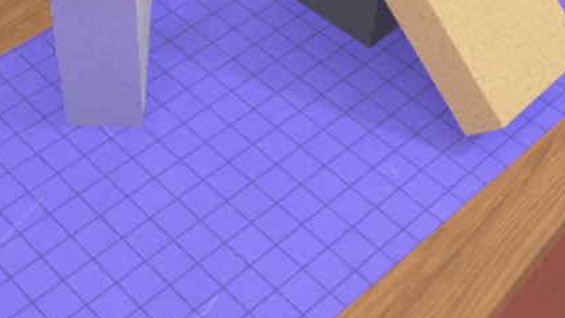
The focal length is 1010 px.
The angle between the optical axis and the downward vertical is 39 deg.
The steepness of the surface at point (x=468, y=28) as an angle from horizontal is 40 deg.
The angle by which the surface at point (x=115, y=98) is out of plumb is 0 deg.
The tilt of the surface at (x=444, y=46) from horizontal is 90 deg.
